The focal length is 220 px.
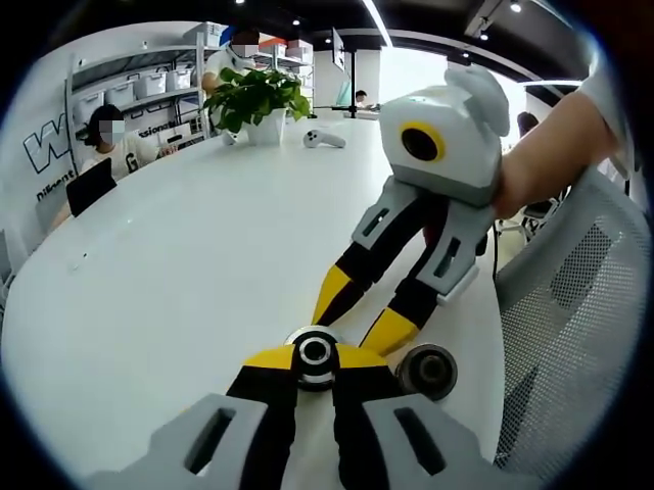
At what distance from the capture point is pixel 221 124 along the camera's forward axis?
578 mm

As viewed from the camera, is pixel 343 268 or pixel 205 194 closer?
pixel 343 268

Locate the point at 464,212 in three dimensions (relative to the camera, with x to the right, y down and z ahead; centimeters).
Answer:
(8.8, -2.2, 11.3)

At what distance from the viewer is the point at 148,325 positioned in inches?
5.58

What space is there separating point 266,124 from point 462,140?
2.278 ft

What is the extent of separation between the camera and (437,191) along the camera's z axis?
128 millimetres

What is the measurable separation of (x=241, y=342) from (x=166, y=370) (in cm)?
7.1

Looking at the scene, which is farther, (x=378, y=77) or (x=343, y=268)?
(x=378, y=77)

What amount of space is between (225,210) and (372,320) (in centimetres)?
25.8

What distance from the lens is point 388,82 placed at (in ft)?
12.21

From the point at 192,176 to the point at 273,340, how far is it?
49.7 centimetres

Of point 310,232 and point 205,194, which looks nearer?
point 310,232

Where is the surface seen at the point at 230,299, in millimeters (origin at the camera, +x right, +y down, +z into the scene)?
(-82, 45, 175)

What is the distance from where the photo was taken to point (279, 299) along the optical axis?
0.18 metres

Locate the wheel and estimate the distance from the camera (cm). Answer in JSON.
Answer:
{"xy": [314, 353], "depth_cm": 12.2}

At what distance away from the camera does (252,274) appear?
20.0 centimetres

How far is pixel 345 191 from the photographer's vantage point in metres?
0.35

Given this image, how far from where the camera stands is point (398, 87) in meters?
3.72
